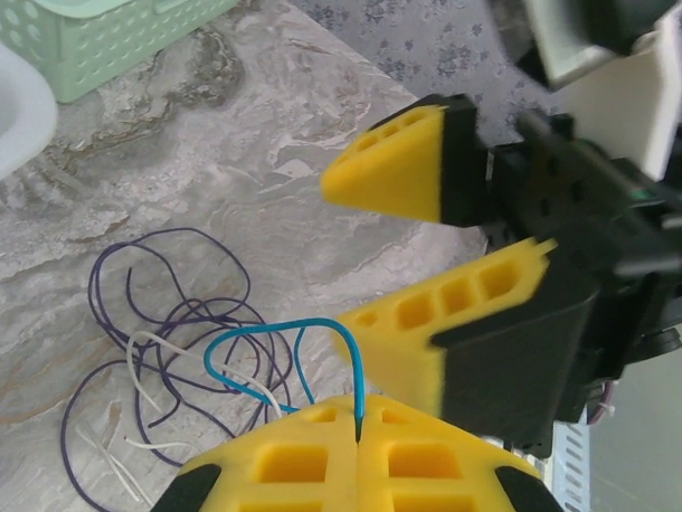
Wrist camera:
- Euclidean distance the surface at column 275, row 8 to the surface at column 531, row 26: 0.456 m
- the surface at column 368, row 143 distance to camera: 0.204 m
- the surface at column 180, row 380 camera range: 0.256 m
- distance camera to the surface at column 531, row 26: 0.111 m
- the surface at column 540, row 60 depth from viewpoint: 0.116 m
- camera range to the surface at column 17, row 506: 0.199 m
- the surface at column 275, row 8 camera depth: 0.492 m
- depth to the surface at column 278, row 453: 0.071 m
